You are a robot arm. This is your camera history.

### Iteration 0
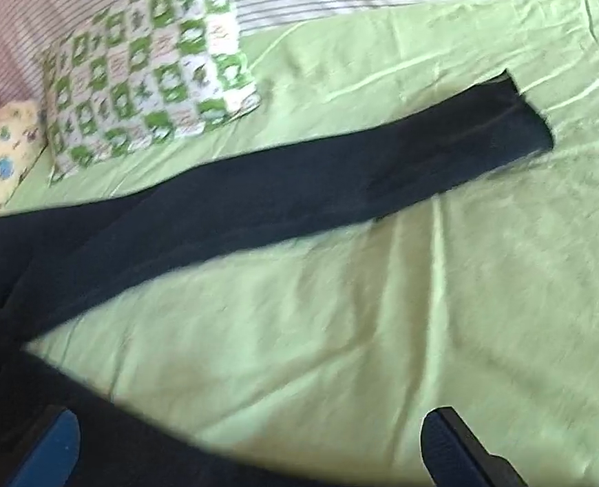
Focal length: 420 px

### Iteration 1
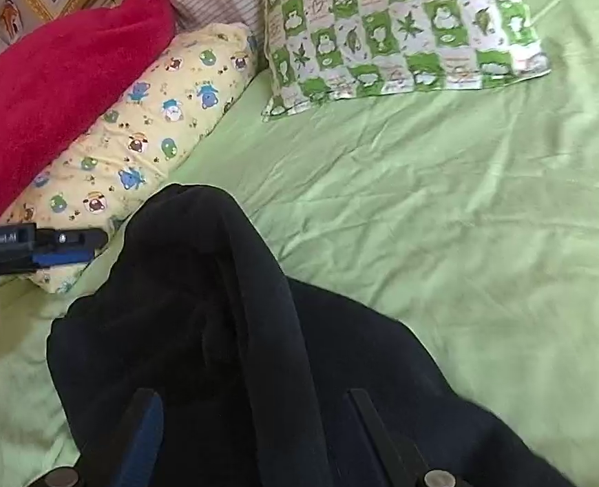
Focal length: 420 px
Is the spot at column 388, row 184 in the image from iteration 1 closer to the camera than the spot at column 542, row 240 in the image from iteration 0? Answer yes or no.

no

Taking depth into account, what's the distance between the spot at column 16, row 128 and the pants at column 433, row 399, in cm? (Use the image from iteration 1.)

56.6 cm

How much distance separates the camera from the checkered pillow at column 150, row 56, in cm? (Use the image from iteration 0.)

44.1 cm

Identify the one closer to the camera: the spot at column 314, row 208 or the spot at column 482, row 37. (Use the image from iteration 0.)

the spot at column 314, row 208

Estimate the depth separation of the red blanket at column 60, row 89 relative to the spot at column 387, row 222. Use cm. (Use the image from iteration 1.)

19.2 cm

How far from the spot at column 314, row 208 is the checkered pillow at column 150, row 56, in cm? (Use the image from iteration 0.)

30.2 cm

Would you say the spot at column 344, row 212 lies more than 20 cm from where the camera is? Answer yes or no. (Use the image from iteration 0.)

yes

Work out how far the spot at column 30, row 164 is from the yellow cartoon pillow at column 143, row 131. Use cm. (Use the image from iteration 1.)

16.4 cm

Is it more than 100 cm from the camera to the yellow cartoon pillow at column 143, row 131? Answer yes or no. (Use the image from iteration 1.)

no

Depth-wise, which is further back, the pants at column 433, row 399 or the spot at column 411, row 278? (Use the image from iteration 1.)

the spot at column 411, row 278

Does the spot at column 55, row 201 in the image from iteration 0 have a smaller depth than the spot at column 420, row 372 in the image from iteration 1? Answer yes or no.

no

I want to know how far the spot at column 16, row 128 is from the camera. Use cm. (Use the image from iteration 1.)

45.7 cm

